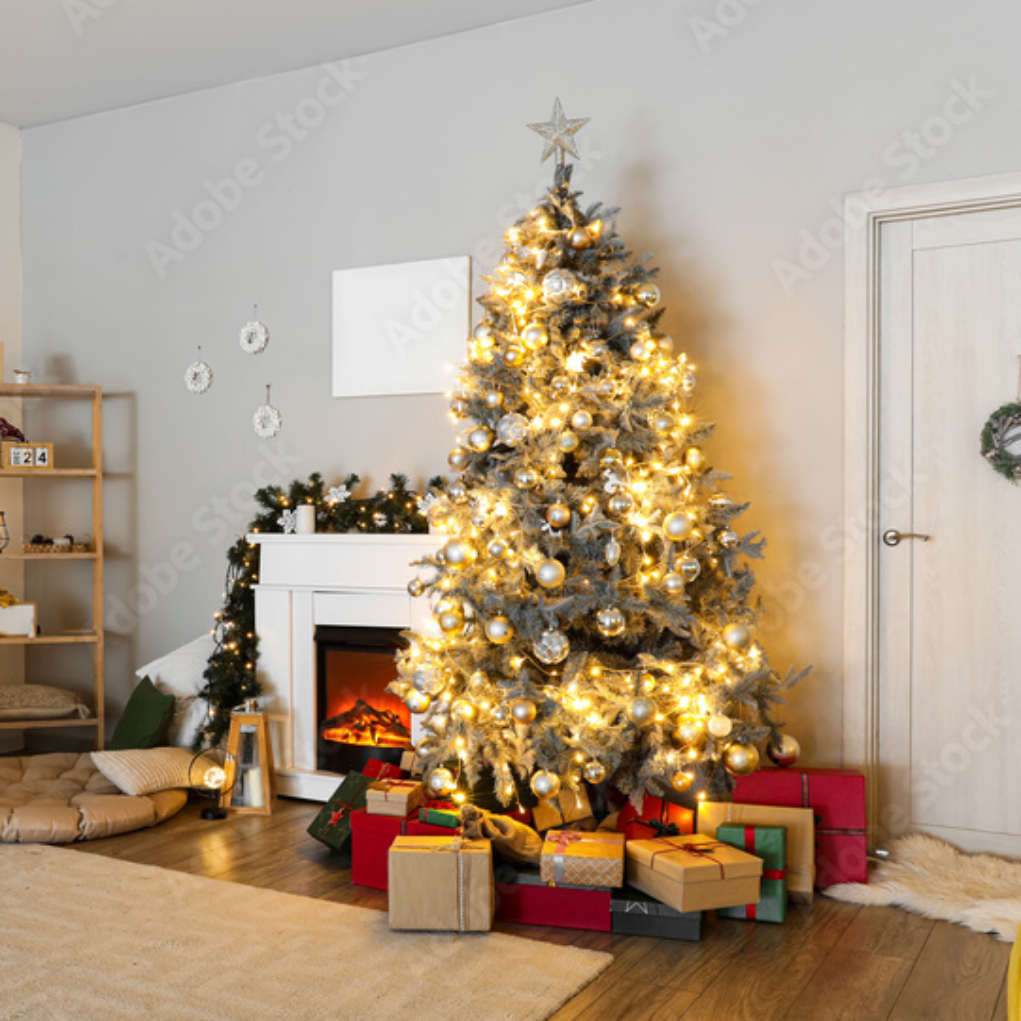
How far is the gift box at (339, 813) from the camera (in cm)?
432.8
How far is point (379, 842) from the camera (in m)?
3.947
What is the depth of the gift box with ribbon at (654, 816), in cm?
391.8
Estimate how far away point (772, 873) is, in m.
3.580
